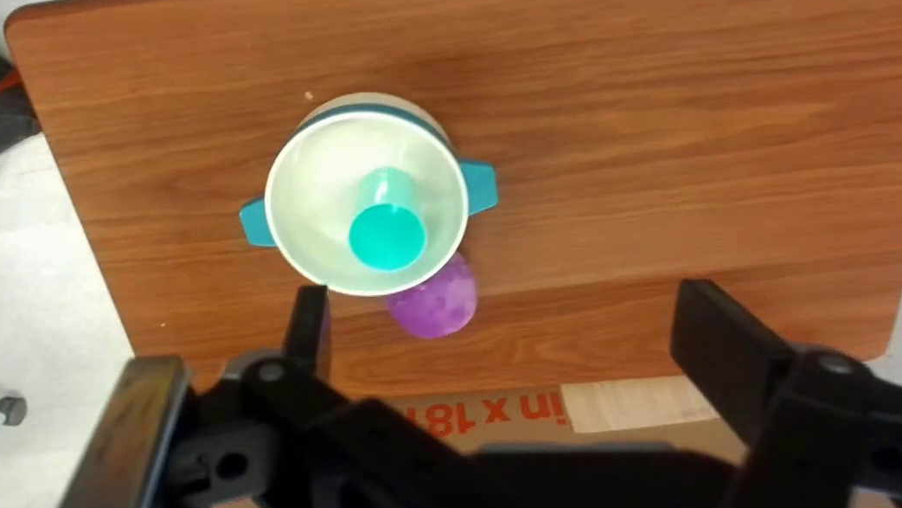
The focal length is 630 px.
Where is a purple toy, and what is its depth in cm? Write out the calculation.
Pixel: (431, 309)
Opposite edges: (402, 326), (473, 281)
Size in the image = √((473 − 402)² + (326 − 281)²) = 84 px
Actual size ≈ 6.1 cm
Distance = focal length × actual size ÷ size in the image = 630 × 6.1 ÷ 84 = 45.8 cm
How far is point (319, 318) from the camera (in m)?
0.14
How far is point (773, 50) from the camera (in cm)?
39.3
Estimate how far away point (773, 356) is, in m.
0.13
